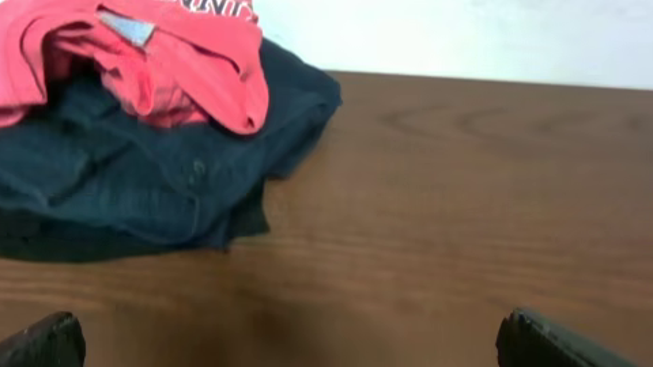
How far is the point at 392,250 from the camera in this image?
0.402 m

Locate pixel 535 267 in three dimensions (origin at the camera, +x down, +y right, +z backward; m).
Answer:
(0.075, 0.187, -0.414)

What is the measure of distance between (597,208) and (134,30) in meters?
0.474

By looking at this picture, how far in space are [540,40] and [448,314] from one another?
41.3 cm

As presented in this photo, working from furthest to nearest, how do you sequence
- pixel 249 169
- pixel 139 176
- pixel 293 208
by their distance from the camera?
pixel 293 208, pixel 249 169, pixel 139 176

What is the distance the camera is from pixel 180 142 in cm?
31.1

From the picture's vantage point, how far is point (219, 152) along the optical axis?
318mm

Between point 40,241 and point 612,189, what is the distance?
0.572 metres

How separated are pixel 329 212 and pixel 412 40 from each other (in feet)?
0.929

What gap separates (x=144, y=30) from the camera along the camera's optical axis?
10.82 inches

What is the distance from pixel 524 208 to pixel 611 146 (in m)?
0.192

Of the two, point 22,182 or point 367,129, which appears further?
point 367,129

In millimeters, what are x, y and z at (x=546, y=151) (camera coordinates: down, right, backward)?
(-38, 257, -537)

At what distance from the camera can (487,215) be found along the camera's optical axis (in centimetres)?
45.0

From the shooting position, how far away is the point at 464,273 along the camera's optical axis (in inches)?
15.60

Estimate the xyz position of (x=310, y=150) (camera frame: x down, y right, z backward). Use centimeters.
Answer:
(-3.5, -1.7, -45.7)

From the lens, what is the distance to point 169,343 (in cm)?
31.3

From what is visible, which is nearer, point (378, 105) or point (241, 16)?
point (241, 16)

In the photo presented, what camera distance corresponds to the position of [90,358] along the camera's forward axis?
0.296 meters

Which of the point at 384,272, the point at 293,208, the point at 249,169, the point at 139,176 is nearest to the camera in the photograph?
the point at 139,176

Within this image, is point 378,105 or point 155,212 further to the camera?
point 378,105

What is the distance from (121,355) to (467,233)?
1.030 feet

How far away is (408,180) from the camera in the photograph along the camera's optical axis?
0.469 metres
